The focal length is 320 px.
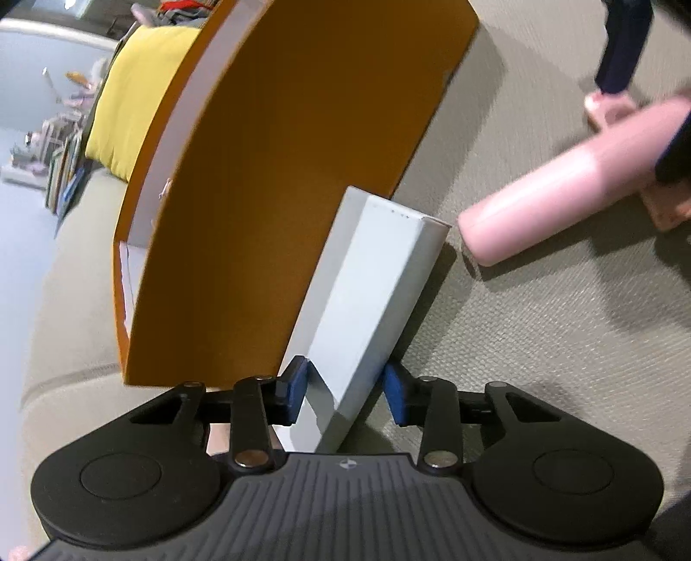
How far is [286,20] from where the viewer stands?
0.092 metres

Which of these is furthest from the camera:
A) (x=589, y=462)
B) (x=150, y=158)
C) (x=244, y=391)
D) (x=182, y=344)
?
(x=150, y=158)

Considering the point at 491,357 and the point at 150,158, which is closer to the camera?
the point at 491,357

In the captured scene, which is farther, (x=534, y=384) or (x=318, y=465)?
(x=534, y=384)

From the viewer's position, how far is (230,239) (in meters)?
0.136

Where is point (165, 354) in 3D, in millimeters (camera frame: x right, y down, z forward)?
(-89, 29, 143)

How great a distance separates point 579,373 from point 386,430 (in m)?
0.105

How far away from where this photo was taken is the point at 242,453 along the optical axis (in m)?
0.064

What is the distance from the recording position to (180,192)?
111 millimetres

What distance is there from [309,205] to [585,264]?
0.129 metres

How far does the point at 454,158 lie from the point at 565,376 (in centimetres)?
12.3

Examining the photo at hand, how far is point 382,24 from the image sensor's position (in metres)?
0.113

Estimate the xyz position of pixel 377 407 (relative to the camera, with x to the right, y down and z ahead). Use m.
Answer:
(0.018, 0.061, 0.172)

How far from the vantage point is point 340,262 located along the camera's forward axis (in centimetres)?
15.6

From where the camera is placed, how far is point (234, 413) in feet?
0.267

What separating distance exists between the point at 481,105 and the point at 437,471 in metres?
0.176

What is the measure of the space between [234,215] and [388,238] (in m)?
0.066

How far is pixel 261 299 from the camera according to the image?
16.3 cm

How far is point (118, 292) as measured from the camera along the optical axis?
0.185 metres

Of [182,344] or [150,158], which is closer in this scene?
[182,344]

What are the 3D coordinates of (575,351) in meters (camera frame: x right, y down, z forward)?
(0.097, 0.023, 0.110)

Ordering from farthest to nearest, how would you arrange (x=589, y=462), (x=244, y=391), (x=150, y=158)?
(x=150, y=158)
(x=244, y=391)
(x=589, y=462)

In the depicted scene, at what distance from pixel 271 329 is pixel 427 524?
5.78 inches
